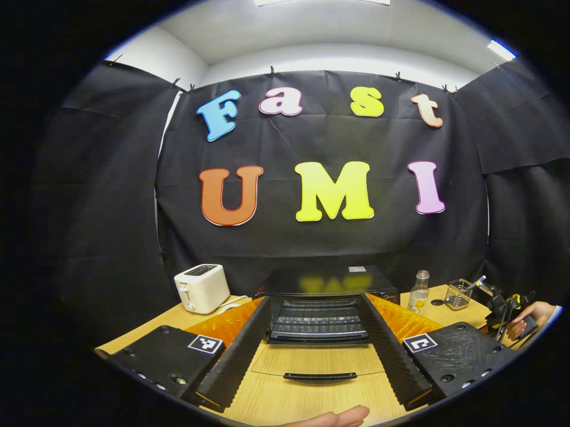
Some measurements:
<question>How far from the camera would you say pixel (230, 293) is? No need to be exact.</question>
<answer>799 mm.</answer>
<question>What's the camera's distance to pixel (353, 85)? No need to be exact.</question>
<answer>755 mm.</answer>
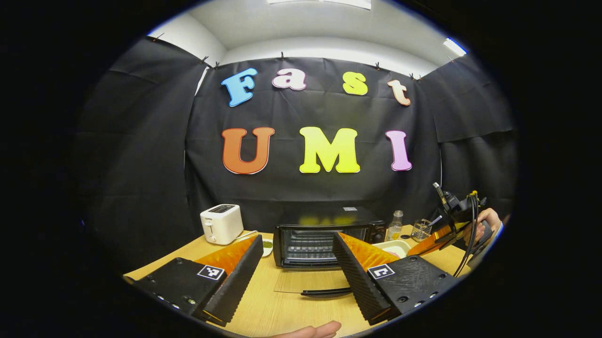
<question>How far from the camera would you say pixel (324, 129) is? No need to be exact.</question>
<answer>805 mm.</answer>
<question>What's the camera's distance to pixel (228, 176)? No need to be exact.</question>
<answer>771 mm.</answer>
